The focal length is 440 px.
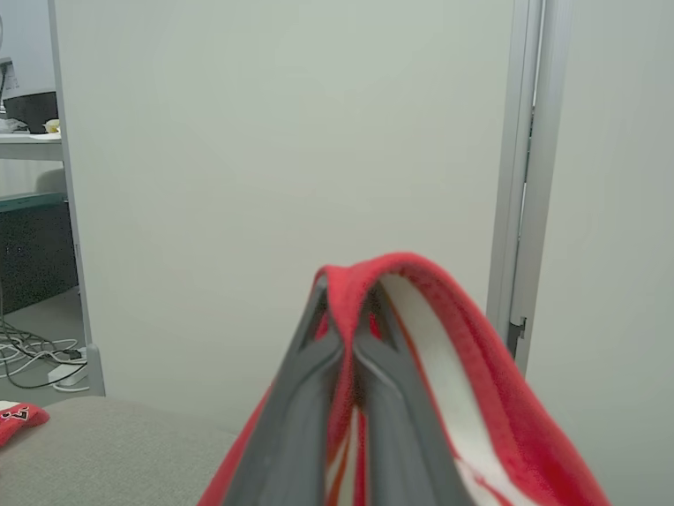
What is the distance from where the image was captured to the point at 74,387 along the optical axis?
1.339 metres

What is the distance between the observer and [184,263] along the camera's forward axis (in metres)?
0.951

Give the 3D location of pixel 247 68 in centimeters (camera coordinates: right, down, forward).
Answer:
(-16.2, -33.4, 79.0)

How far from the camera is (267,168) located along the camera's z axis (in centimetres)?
81.0

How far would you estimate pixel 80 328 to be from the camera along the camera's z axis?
175.9 cm

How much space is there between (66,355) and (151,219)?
88.8 centimetres

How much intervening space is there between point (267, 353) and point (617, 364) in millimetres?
617

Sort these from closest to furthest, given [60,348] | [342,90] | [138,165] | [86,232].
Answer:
[342,90] → [138,165] → [86,232] → [60,348]

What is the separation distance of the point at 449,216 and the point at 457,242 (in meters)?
0.042

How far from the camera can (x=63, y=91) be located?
102.2cm

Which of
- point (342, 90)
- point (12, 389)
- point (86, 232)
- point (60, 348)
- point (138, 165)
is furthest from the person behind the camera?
point (60, 348)

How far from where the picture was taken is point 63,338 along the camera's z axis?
166.6 centimetres

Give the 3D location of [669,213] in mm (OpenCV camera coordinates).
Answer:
(427, -52, 532)

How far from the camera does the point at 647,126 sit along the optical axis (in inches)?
20.83

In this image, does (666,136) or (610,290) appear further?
(610,290)

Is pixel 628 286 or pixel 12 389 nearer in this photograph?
pixel 628 286

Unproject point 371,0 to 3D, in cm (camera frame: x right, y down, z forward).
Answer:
(5.4, -39.1, 66.7)

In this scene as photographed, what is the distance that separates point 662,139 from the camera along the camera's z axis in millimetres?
523

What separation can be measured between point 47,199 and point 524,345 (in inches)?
84.49

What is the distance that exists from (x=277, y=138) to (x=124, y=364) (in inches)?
28.93

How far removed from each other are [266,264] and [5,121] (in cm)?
119.3

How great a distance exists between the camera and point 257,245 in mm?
853

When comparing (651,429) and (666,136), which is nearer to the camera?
(666,136)
